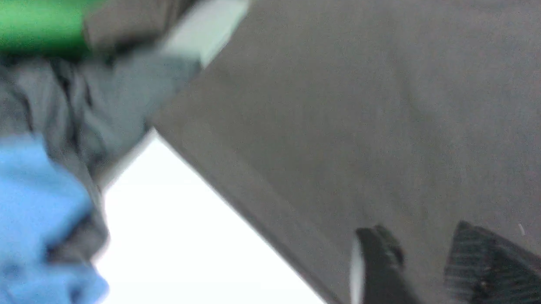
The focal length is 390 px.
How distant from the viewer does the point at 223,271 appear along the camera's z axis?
25.7 cm

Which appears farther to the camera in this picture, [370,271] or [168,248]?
[168,248]

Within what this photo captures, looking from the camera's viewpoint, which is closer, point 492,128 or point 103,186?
point 492,128

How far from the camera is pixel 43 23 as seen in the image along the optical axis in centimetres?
33.9

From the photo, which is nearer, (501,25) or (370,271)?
(370,271)

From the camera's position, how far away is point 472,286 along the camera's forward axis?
4.01 inches

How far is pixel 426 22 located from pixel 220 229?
0.648 ft

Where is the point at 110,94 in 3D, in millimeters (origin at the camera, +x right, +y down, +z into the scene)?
(-139, -50, 342)

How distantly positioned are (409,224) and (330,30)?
0.499ft

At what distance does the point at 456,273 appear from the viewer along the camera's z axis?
0.110 m

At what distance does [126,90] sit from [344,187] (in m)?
0.207

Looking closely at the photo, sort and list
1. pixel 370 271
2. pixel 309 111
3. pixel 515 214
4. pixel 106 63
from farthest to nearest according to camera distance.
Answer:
pixel 106 63, pixel 309 111, pixel 515 214, pixel 370 271

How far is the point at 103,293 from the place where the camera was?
0.281 metres

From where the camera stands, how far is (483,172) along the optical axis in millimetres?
222

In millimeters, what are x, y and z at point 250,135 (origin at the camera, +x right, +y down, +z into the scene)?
(-15, -12, 284)

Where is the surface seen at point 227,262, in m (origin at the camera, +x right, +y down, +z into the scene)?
(-0.028, 0.073, 0.258)

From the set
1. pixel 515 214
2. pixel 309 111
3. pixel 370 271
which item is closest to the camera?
pixel 370 271

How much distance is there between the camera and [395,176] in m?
0.238

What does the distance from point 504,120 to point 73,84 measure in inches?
12.86

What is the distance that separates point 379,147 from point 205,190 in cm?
12.4

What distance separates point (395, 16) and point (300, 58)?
71 millimetres

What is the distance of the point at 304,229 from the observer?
24.6cm

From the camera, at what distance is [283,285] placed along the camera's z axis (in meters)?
0.240
